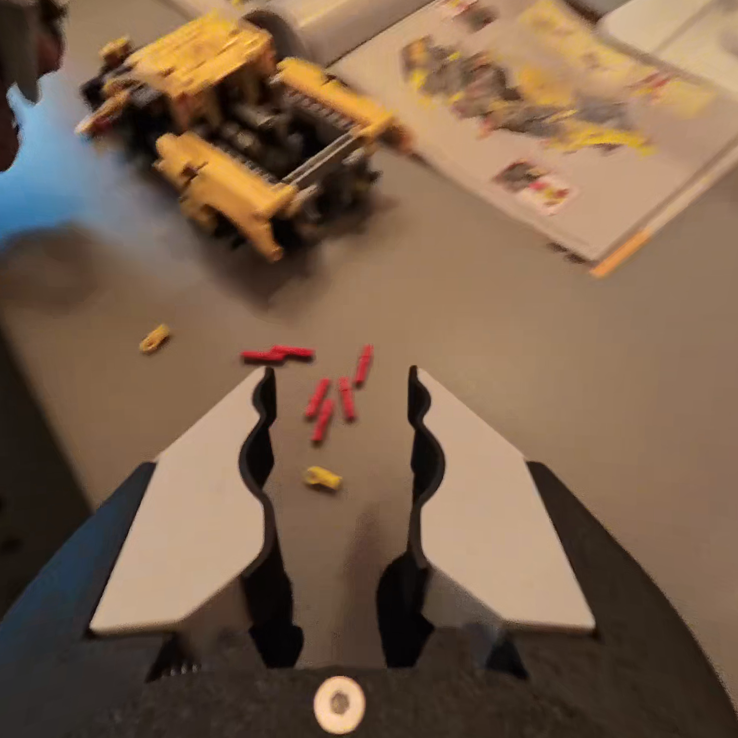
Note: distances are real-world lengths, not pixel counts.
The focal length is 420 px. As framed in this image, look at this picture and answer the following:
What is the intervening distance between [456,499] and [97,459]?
0.200 metres

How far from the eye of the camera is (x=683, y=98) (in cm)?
33.5

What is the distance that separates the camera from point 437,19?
356mm

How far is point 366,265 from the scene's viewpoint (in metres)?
0.267

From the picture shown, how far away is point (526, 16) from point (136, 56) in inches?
11.48

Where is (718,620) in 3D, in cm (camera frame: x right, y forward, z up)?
(14.1, 16.7, -10.4)

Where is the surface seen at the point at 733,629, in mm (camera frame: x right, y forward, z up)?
(146, 165, -106)

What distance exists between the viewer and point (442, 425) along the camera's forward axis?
0.343ft

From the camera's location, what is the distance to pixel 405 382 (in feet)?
0.738

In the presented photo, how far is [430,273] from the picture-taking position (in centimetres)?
26.2

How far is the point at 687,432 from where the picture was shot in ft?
0.685

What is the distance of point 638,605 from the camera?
0.063m

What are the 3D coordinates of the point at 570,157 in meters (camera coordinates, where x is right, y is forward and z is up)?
(0.133, 0.309, 0.137)

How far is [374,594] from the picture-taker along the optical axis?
171mm
